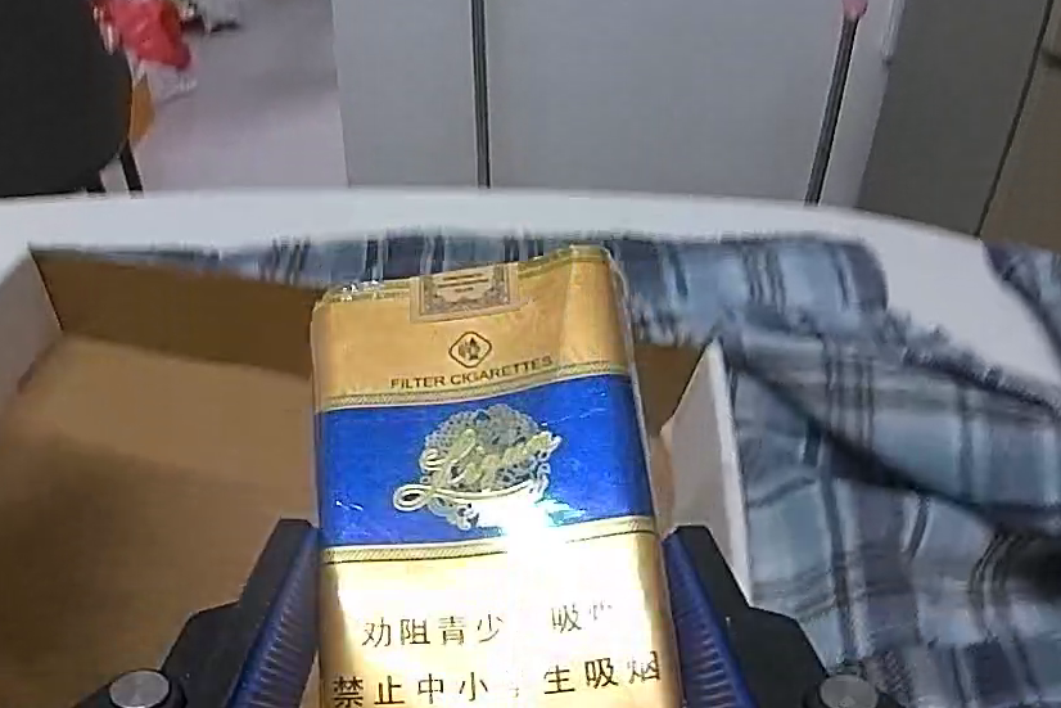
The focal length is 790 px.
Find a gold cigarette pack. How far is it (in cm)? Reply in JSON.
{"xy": [497, 618], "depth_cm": 10.7}
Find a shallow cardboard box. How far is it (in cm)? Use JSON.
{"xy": [98, 479], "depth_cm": 22.6}
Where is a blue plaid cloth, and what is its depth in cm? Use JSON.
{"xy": [1025, 555], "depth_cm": 19.7}
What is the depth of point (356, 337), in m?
0.14
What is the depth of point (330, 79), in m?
2.22
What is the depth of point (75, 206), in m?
0.36
